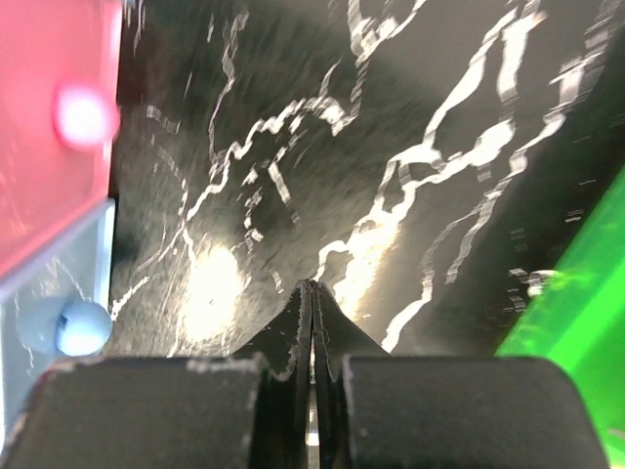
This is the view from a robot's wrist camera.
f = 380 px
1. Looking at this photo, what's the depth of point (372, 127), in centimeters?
16.3 centimeters
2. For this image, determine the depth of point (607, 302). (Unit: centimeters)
21.0 centimeters
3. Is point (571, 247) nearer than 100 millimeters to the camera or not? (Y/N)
N
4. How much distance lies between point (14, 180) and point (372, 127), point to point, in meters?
0.125 meters
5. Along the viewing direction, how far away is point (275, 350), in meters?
0.082 meters
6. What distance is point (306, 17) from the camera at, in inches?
5.7 inches
